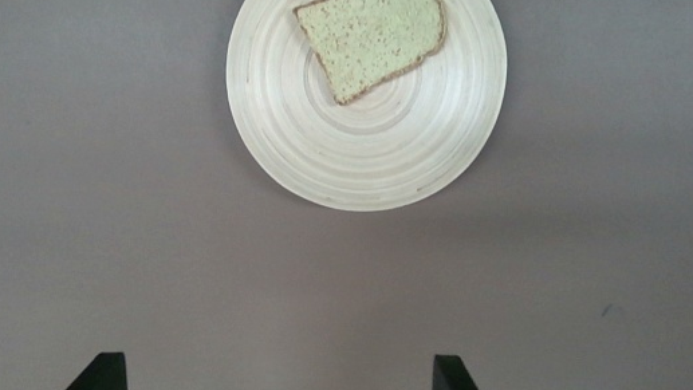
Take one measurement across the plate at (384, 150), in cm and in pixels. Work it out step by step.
Physical span: about 30.6 cm
Opposite edges: (227, 69), (506, 69)
Apparent span = 506 - 227 = 279 px
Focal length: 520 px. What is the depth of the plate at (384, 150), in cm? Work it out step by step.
Distance from the camera = focal length * physical span / apparent span = 520 * 30.6 / 279 = 57.0 cm
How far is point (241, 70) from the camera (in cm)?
58.6
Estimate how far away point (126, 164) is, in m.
0.639
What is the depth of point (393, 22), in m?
0.553
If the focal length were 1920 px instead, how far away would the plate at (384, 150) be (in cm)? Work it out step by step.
Distance from the camera = focal length * physical span / apparent span = 1920 * 30.6 / 279 = 210.6 cm
